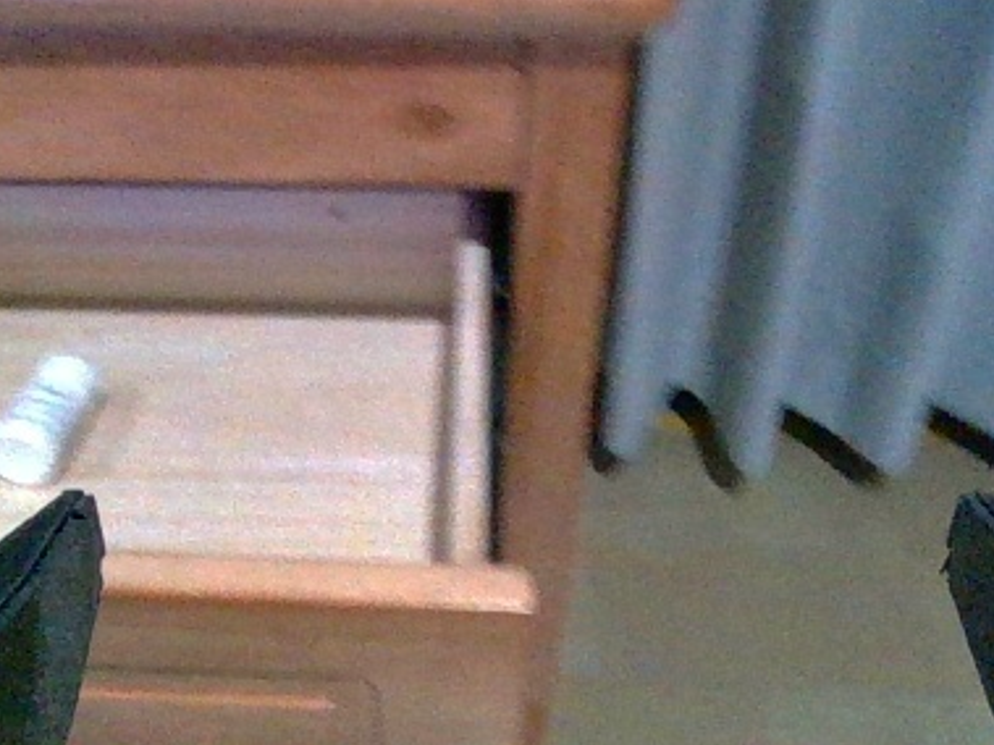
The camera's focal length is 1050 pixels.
Q1. Could you tell me the width of the small white medicine bottle?
Options: 6 centimeters | 3 centimeters
A1. 3 centimeters

Q2. From where this photo was taken, how far away is the small white medicine bottle?
Options: 44 centimeters | 14 centimeters | 25 centimeters | 8 centimeters
A2. 44 centimeters

